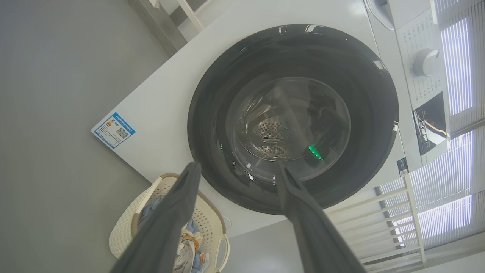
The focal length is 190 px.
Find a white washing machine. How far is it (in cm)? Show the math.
Pixel: (282, 88)
Endpoints: (116, 152), (440, 60)
Apparent size = sqrt((440 - 116)^2 + (152 - 60)^2) = 337 px
Real size ≈ 78.9 cm
Distance from the camera = focal length * real size / apparent size = 190 * 78.9 / 337 = 44.5 cm
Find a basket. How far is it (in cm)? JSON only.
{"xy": [206, 217], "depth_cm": 59.8}
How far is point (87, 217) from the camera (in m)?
0.409
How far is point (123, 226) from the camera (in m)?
0.398
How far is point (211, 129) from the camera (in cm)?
42.8
